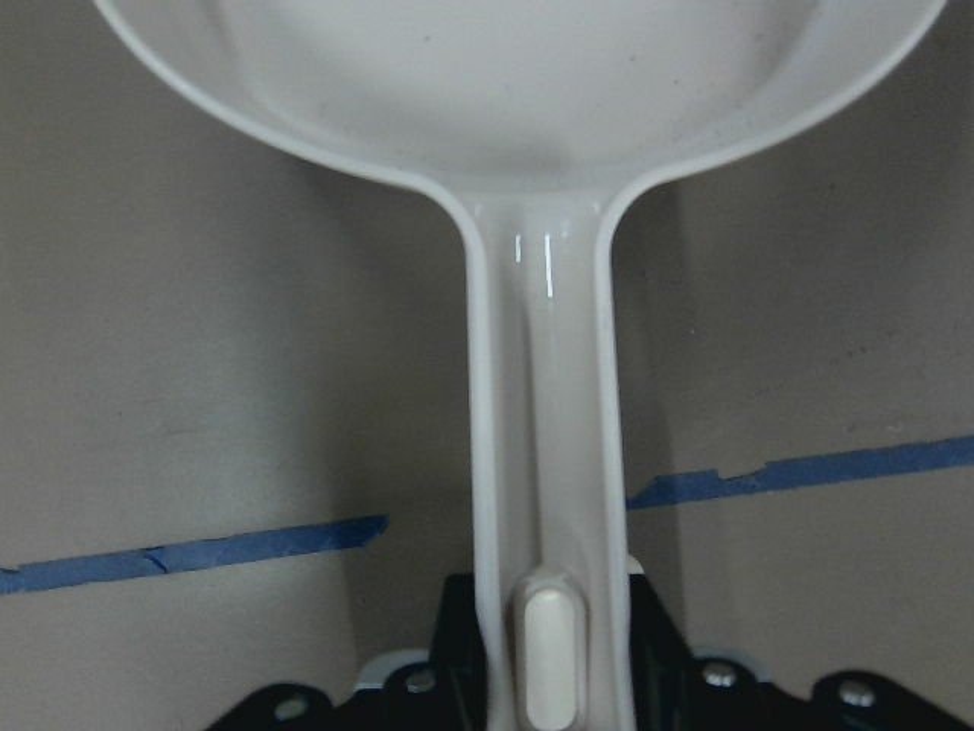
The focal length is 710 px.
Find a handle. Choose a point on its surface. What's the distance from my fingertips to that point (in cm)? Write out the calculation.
Where the fingertips would meet: at (545, 621), depth ≈ 16.0 cm
Handle: at (550, 495), depth ≈ 16.2 cm
Ahead = object depth - fingertip depth = 16.2 - 16.0 = 0.2 cm
Right of the fingertips ≈ 0.1 cm
Down from the fingertips ≈ -2.8 cm
Distance = sqrt(ahead^2 + right^2 + down^2) = sqrt(0.2^2 + 0.1^2 + (-2.8)^2) = 2.8 cm
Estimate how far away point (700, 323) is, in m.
0.23
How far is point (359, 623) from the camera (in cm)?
24.3
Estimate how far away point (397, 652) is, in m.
0.24
